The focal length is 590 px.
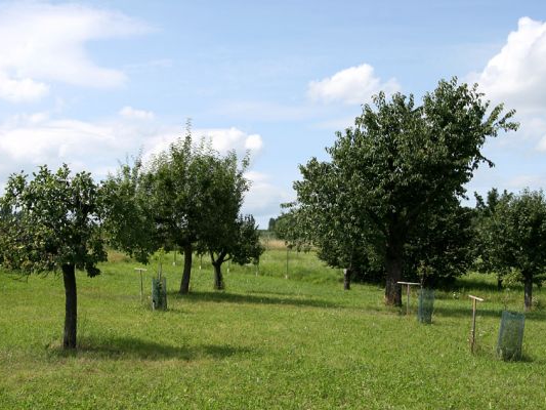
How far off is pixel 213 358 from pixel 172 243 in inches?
719

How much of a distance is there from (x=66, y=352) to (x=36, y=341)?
6.79 ft

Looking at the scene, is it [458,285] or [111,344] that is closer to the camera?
[111,344]

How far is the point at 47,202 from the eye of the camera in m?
15.9

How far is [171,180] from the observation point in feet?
111

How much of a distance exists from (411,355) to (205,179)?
19.1m

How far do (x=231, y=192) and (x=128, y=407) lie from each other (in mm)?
23983

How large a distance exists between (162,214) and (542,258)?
22.7 metres

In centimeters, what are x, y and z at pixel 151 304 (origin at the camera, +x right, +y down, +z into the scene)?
(-572, 468, 2778)

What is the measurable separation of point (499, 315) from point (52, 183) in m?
23.2

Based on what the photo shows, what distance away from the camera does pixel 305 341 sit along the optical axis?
760 inches

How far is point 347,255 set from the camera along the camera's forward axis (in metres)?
49.5

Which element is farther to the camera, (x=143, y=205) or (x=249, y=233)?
(x=249, y=233)

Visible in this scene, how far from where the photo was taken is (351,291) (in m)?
47.6

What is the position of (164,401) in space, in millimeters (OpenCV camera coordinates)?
(-2205, 3984, 12029)

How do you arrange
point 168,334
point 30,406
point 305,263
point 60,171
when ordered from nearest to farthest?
point 30,406
point 60,171
point 168,334
point 305,263

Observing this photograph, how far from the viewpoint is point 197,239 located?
112 feet

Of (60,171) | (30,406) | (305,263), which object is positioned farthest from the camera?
(305,263)

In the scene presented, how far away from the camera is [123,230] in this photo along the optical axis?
1723 centimetres

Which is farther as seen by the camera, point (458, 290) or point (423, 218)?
point (458, 290)

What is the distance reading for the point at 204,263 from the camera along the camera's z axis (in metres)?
63.6

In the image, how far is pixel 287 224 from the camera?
3672 centimetres

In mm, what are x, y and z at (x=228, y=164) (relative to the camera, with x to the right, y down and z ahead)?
(-2743, -2520, 36882)
